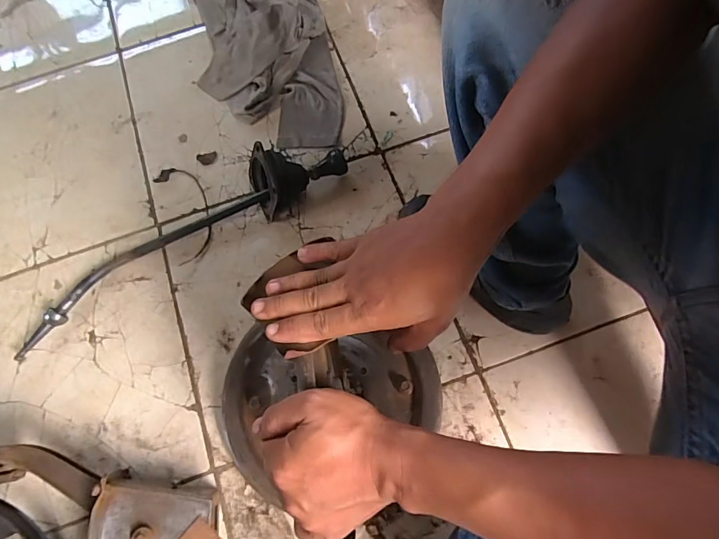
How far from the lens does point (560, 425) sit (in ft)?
1.941

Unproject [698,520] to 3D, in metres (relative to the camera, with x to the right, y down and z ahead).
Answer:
(0.158, 0.117, 0.202)

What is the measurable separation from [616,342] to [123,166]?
33.07 inches

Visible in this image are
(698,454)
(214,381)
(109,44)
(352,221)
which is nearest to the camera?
(698,454)

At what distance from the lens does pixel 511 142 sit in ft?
0.894

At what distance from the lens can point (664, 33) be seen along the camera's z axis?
0.254 meters

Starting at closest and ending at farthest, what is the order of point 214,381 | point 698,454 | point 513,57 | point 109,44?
1. point 698,454
2. point 513,57
3. point 214,381
4. point 109,44

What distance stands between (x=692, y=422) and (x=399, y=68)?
0.698 metres

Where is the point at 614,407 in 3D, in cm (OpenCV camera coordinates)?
(35.0, 19.0, 59.4)

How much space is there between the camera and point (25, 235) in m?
0.694

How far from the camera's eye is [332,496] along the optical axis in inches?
11.02

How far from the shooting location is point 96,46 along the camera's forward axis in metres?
0.809

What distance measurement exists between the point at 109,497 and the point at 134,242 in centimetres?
37.8

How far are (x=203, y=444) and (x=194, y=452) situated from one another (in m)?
0.016

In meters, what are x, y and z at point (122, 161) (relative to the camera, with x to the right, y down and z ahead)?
(-0.416, -0.189, 0.740)

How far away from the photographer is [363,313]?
0.989 feet

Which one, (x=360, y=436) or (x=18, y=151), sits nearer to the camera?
(x=360, y=436)

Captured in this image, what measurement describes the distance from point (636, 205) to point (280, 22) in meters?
0.678

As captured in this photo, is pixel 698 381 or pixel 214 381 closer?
pixel 698 381

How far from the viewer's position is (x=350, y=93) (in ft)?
2.545

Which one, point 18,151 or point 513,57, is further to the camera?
point 18,151

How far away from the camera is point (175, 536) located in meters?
0.514

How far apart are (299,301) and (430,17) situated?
729mm
